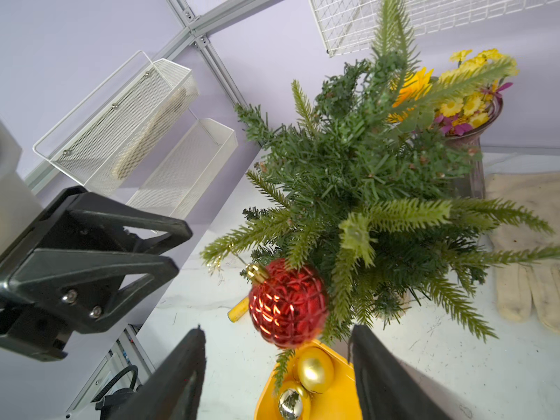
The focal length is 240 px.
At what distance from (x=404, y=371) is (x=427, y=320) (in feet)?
1.278

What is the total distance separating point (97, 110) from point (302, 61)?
19.59 inches

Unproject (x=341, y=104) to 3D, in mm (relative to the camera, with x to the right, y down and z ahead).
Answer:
(45, -72, 173)

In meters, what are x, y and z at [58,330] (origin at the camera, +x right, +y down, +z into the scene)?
(-0.142, 0.072, 0.149)

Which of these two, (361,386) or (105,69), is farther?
(105,69)

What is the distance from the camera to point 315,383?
0.365 m

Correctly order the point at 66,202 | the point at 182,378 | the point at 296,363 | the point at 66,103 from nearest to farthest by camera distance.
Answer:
the point at 182,378
the point at 66,202
the point at 296,363
the point at 66,103

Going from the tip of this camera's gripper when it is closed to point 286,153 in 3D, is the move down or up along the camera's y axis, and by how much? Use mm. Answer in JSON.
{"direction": "up", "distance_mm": 85}

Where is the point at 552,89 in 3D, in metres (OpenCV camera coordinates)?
(0.443, -0.183, 0.389)

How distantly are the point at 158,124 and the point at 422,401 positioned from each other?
589 millimetres

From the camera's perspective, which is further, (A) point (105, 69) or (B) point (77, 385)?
(B) point (77, 385)

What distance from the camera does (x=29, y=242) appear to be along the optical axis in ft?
0.466

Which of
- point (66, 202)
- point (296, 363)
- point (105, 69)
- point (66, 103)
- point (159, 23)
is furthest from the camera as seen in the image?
point (159, 23)

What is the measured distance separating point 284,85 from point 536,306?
0.663 m

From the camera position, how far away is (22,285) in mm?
126

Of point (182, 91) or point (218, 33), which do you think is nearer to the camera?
point (182, 91)

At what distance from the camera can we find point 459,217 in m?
0.196

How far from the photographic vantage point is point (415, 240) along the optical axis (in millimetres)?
219

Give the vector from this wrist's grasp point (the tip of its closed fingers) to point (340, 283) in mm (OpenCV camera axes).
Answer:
(44, 0, 75)

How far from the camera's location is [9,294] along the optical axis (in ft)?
0.412

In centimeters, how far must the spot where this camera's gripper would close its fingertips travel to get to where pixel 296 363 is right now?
36.4

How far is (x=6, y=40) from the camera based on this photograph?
426mm

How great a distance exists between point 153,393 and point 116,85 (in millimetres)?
689

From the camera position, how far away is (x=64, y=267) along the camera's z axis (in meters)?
0.133

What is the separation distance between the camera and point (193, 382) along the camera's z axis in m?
0.085

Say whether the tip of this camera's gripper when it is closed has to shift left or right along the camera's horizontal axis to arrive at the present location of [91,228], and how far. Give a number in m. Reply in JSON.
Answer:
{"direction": "left", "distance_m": 0.133}

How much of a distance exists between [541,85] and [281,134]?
19.24 inches
